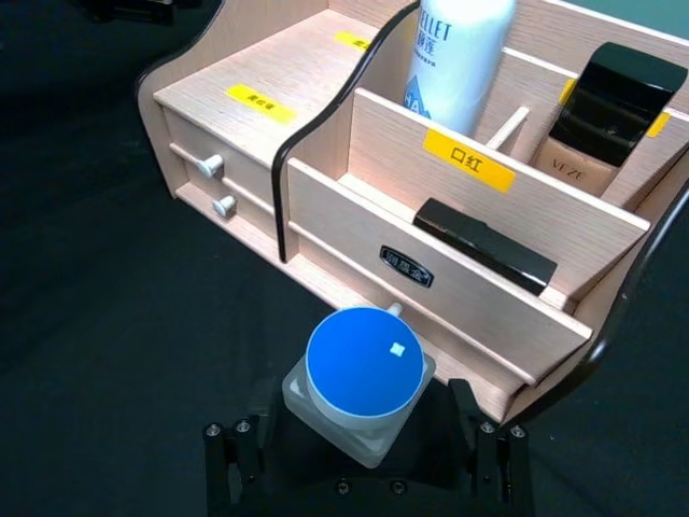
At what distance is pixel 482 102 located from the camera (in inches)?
9.04

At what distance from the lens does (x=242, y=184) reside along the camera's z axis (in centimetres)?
26.3

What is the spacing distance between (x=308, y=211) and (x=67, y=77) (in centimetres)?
34.2

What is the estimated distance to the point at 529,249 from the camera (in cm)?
22.3

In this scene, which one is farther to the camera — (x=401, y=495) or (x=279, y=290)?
(x=279, y=290)

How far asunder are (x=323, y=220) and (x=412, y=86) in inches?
3.36

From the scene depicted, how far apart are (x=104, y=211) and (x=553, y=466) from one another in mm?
328

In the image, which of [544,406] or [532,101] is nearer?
[544,406]

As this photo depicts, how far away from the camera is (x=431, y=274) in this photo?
19.9cm

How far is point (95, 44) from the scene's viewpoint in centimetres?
45.0

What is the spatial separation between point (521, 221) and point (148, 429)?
0.22 m

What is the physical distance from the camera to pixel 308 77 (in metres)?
0.28

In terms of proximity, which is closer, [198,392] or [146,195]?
[198,392]

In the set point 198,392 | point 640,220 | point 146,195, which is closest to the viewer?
point 640,220

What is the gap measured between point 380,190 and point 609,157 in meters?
0.12

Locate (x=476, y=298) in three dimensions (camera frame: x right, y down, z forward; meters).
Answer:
(0.061, 0.018, 0.191)

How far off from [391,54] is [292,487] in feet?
0.79

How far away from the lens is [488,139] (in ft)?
0.87

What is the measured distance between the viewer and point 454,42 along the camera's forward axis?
193mm

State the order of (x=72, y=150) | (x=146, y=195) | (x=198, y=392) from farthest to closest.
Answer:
(x=72, y=150), (x=146, y=195), (x=198, y=392)

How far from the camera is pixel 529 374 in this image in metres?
0.20

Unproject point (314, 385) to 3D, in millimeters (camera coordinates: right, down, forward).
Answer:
(-12, 54, 183)

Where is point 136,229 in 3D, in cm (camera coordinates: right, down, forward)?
(-14.5, -2.0, 29.7)
